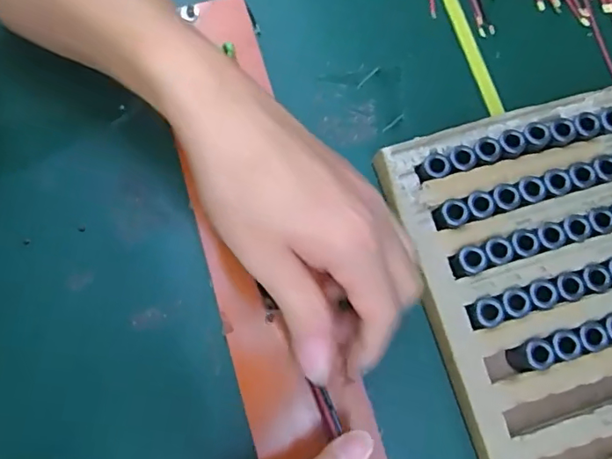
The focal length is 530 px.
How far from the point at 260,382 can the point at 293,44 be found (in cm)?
23.9

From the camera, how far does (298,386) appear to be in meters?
0.316

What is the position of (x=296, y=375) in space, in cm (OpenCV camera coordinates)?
(-0.6, 8.7, 31.8)

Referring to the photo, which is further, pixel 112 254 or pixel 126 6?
pixel 112 254

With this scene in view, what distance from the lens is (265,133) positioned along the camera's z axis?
23.8 cm

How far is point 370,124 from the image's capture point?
1.223 feet

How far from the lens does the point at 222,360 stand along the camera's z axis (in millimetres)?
324

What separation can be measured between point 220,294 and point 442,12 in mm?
263

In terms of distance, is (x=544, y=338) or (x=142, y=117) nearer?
(x=544, y=338)

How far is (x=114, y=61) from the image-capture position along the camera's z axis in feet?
0.869

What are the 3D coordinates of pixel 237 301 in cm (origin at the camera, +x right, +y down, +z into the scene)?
(-4.2, 4.4, 32.9)

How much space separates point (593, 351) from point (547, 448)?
6.2 centimetres

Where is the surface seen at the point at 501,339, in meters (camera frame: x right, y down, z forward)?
(0.115, 0.065, 0.314)

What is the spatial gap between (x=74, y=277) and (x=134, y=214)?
0.178ft

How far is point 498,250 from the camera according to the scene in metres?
0.321

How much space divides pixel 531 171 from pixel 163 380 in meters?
0.265

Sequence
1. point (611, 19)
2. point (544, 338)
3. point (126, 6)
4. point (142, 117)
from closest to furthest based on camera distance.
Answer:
point (126, 6)
point (544, 338)
point (142, 117)
point (611, 19)

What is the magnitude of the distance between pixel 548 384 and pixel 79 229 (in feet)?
0.990

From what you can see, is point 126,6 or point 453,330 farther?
point 453,330

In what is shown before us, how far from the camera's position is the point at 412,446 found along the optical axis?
337mm

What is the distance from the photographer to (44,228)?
0.345 metres

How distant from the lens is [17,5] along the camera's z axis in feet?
0.959

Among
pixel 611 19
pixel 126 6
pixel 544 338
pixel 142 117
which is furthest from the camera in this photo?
pixel 611 19
